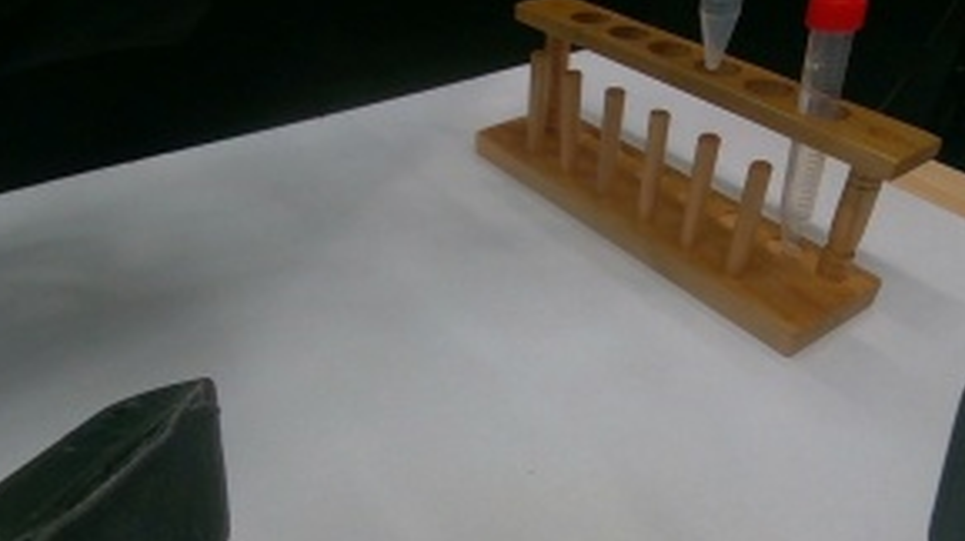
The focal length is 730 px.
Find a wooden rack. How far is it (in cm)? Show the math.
Location: (786, 292)
Opposite edges: (654, 267), (733, 61)
Span in pixels = sqrt((733 - 654)^2 + (267 - 61)^2) = 221 px
Real span: about 10.6 cm
Depth = focal length * real span / span in pixels = 730 * 10.6 / 221 = 35.0 cm
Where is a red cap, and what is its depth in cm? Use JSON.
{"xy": [836, 5], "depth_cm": 28.0}
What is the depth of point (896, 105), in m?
1.420
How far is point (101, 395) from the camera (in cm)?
30.1
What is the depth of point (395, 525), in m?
0.255
